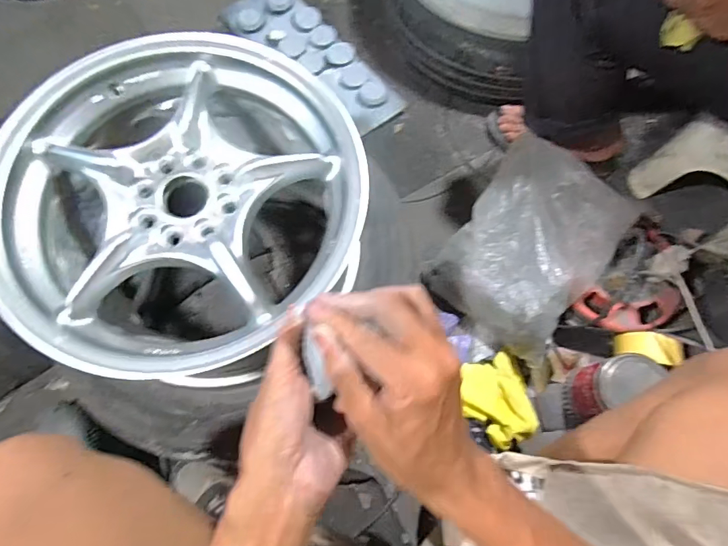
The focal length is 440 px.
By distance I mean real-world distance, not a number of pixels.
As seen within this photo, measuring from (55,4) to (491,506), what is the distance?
4.468 feet

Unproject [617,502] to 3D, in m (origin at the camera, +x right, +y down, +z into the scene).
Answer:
(0.216, 0.196, 0.363)

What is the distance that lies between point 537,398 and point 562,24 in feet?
1.80

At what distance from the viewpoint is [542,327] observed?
2.194ft

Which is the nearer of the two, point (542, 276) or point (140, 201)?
point (140, 201)

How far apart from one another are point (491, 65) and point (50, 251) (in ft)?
2.52

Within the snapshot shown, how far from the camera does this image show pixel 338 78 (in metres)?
0.95

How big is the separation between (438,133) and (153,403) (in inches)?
28.20

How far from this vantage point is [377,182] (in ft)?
2.15

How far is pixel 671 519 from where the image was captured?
326 millimetres

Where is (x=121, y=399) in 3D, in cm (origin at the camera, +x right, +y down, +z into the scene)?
(-31.7, 16.6, 56.7)

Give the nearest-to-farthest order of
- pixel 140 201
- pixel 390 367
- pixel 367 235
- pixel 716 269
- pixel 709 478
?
1. pixel 390 367
2. pixel 709 478
3. pixel 140 201
4. pixel 367 235
5. pixel 716 269

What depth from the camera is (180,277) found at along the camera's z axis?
2.645 ft

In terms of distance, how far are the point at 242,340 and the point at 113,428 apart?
0.910ft

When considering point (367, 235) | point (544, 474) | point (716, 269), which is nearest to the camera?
point (544, 474)

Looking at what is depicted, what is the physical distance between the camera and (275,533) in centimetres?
25.6

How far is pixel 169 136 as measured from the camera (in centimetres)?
51.4

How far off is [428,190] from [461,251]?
0.20 meters

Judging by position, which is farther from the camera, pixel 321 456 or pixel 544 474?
pixel 544 474

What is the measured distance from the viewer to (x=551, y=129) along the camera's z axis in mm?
752

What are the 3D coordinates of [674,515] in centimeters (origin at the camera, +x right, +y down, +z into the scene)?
(23.8, 18.6, 32.6)

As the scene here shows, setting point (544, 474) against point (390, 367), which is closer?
point (390, 367)

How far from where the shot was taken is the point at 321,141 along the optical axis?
0.54m
